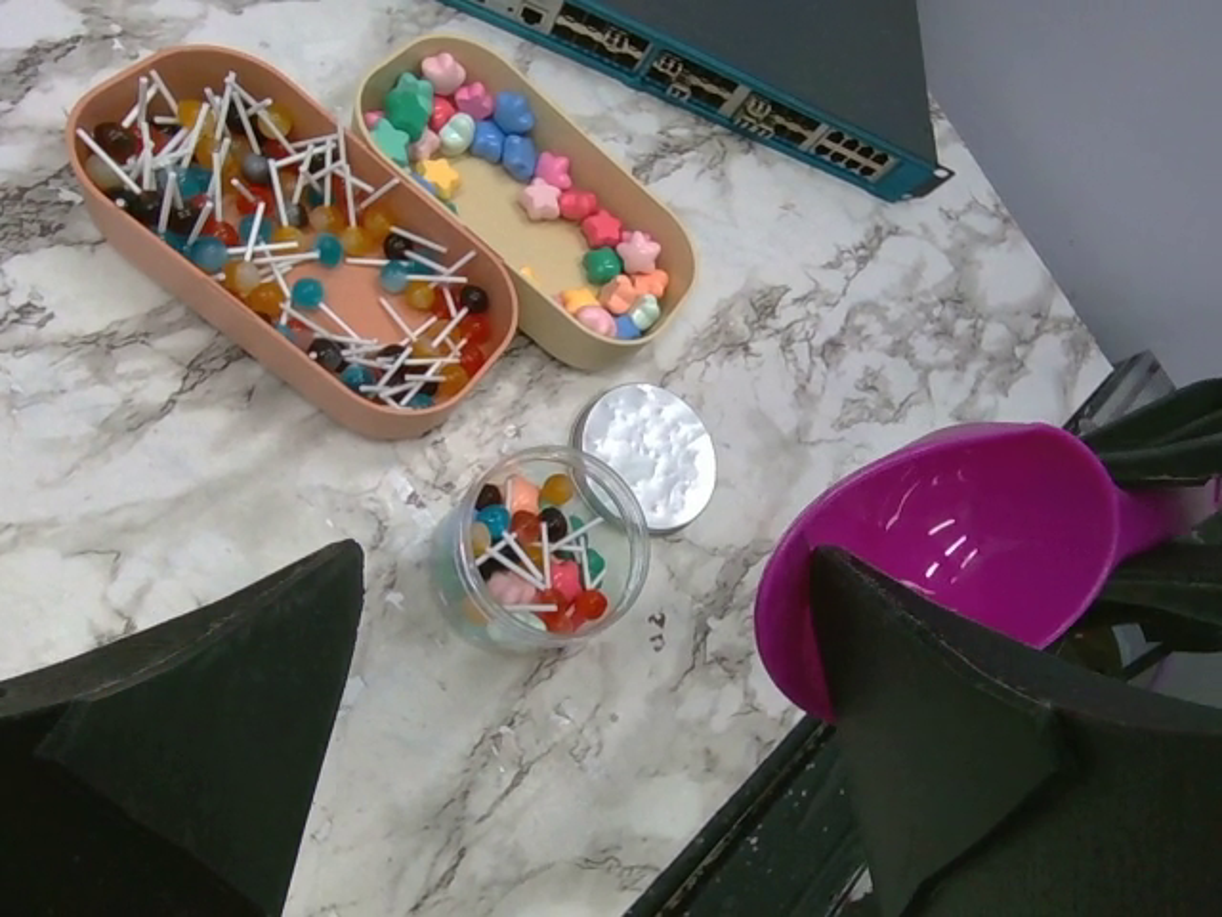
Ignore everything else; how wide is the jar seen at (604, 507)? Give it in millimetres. 101 mm
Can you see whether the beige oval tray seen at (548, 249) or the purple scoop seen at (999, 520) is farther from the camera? The beige oval tray
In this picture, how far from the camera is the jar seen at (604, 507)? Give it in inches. 15 in
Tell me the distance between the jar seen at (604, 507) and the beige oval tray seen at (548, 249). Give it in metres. 0.15 m
